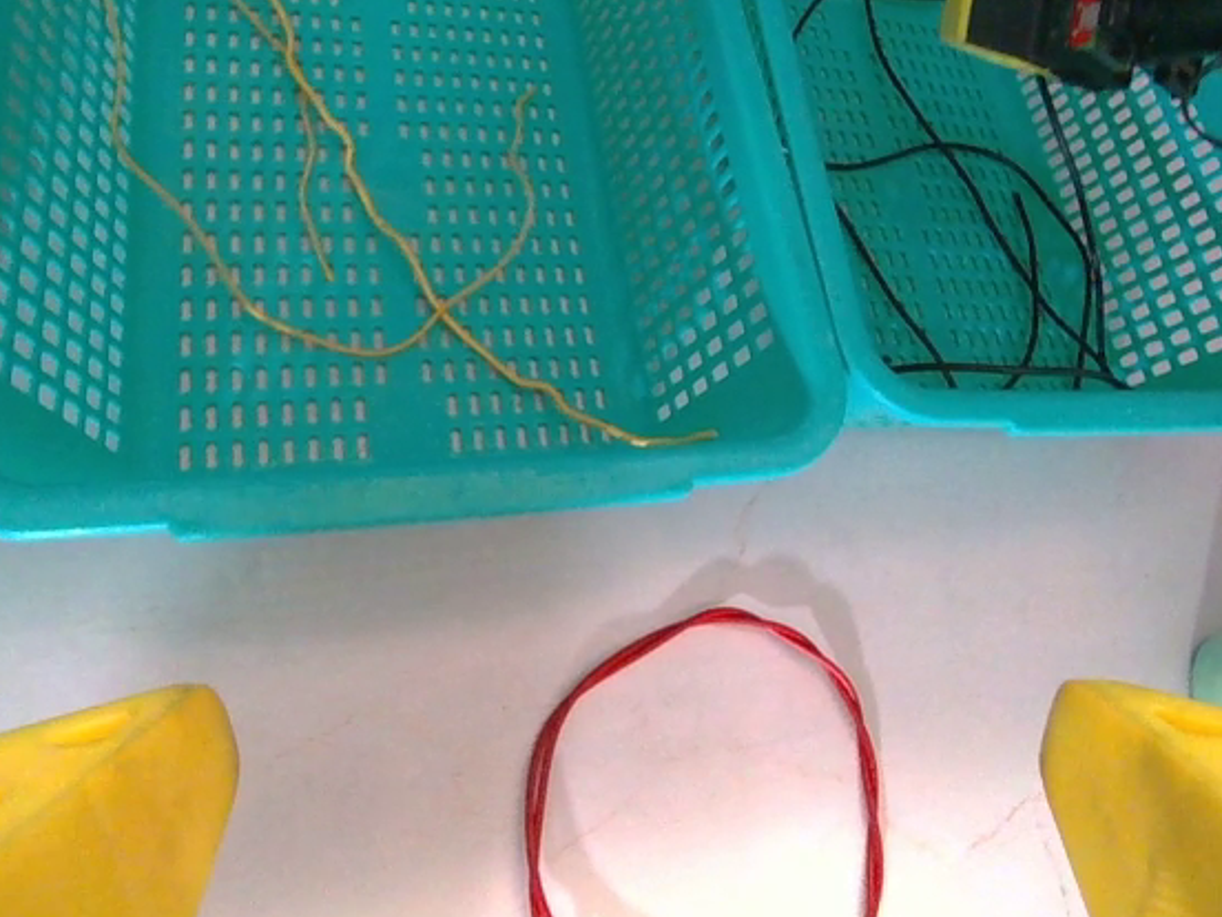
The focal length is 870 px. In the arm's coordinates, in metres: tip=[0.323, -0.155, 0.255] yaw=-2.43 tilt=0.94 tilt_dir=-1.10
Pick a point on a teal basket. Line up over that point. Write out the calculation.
Teal basket: pixel (98, 395)
Going straight down, the gripper lands at: (423, 793)
Error right in the picture ≈ -0.122 m
Error up in the picture ≈ 0.120 m
Picture right, in the arm's axes = (cos(yaw), sin(yaw)) = (cos(-2.43), sin(-2.43)) = (-0.757, -0.653)
Picture up, in the arm's axes = (-sin(yaw), cos(yaw)) = (0.653, -0.757)
Move = error right × picture right + error up × picture up = -0.122 × (-0.757, -0.653) + 0.120 × (0.653, -0.757) = (0.171, -0.011) m
Target = tip + move = (0.323, -0.155) + (0.171, -0.011) = (0.494, -0.166) m
Length of the move = √(0.171² + (-0.011)²) = 0.171 m
Lined up before the move (within 0.02 m)? 0.171 ≥ 0.02, so no
